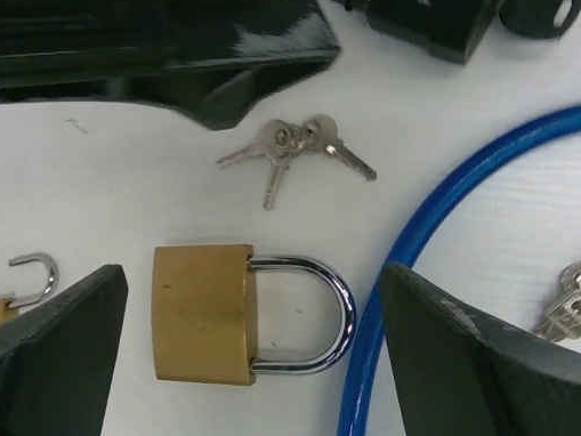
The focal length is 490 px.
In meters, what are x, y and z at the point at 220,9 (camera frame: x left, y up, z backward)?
(0.018, 0.054, -0.125)

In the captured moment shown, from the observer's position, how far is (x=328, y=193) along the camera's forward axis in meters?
0.238

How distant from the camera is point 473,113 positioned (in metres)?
0.222

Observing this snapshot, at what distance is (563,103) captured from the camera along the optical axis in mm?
213

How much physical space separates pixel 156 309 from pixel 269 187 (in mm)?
82

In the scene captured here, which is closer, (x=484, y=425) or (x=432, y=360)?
(x=484, y=425)

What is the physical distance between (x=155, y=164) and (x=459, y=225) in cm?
15.8

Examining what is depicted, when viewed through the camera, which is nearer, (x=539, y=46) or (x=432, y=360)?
(x=432, y=360)

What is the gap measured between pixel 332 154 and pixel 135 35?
0.466ft

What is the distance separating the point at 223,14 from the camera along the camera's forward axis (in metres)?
0.125

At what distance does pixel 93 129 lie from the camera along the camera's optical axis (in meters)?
0.280

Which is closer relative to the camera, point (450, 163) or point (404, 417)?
point (404, 417)

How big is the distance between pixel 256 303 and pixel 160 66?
151 mm

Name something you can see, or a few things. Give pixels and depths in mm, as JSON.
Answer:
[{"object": "brass padlock", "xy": [202, 329], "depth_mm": 234}, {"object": "black-headed key", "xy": [545, 8], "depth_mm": 198}]

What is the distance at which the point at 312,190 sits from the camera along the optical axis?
0.241 m

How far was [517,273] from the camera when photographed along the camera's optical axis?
21.3 centimetres

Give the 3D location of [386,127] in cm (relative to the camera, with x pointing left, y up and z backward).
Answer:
(-4.4, 4.2, -23.3)

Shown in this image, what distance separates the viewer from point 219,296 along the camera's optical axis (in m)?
0.233
